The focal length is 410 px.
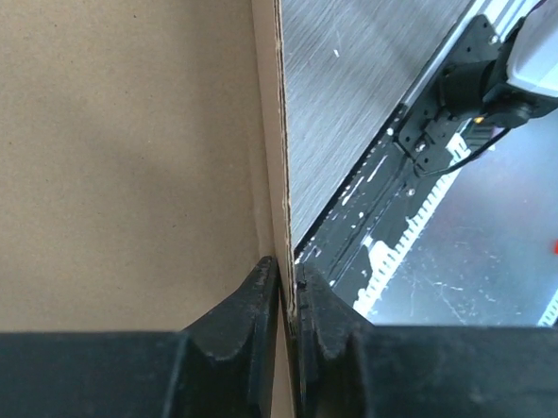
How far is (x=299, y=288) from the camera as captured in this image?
107 millimetres

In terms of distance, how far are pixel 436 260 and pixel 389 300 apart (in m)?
0.09

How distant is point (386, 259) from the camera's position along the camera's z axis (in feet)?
1.64

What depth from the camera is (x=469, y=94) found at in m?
0.44

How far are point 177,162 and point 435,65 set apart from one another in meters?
0.41

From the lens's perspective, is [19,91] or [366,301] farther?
[366,301]

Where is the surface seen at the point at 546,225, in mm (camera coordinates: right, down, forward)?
(428, 27, 635)

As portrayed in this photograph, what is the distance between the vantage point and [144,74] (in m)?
0.19

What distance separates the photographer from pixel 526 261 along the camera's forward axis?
24.68 inches

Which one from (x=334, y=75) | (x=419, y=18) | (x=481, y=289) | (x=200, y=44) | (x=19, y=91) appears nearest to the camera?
(x=19, y=91)

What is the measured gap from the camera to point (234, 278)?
0.20 metres

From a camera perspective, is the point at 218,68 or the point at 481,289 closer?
the point at 218,68

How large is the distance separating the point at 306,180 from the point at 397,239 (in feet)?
0.49

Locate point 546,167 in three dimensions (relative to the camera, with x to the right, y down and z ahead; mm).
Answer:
(410, -64, 610)

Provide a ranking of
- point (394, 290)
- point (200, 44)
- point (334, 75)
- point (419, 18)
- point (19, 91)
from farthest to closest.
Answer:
point (394, 290), point (419, 18), point (334, 75), point (200, 44), point (19, 91)

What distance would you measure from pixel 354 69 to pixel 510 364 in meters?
0.44

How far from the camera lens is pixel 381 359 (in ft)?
0.11

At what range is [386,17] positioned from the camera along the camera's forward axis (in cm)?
44.5

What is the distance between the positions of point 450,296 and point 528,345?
1.922 feet

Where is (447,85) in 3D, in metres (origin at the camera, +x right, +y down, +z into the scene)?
(0.197, -0.145, 0.472)

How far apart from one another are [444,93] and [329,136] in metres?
0.16

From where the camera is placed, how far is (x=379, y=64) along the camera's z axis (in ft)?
1.48

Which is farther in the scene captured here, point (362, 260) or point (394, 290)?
point (394, 290)
